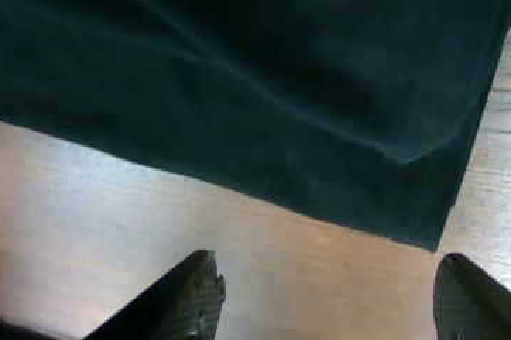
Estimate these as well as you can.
The distance from the fingertips to the dark cloth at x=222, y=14 is 12.2 centimetres.
